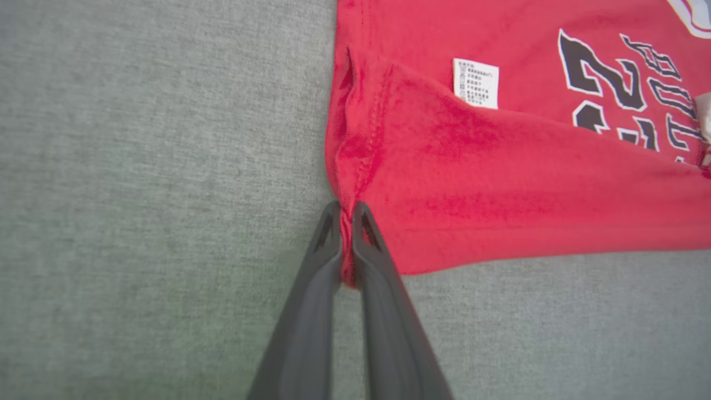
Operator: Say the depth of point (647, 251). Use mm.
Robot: 146 mm
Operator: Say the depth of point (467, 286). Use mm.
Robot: 117 mm
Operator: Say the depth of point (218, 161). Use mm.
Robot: 101 mm
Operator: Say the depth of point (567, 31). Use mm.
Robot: 164 mm
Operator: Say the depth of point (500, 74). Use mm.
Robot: 143 mm
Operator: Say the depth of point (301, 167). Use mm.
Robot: 108 mm
